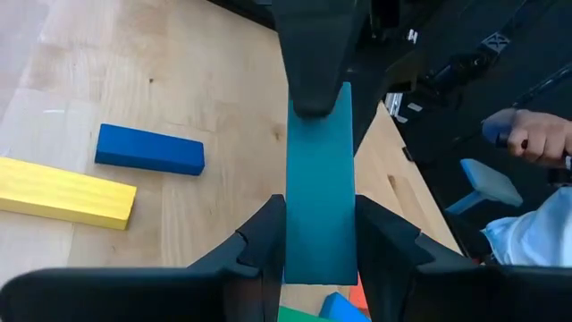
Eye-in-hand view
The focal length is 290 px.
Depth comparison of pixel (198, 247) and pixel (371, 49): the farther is pixel (198, 247).
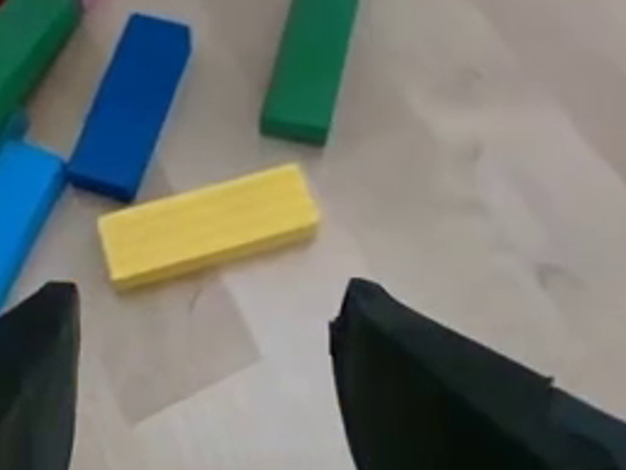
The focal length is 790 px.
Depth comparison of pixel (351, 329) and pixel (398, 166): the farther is pixel (398, 166).
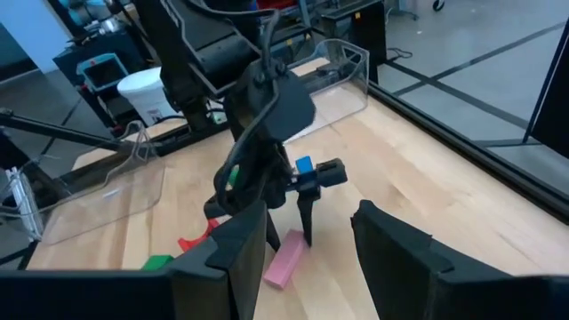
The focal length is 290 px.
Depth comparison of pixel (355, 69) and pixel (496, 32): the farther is pixel (496, 32).
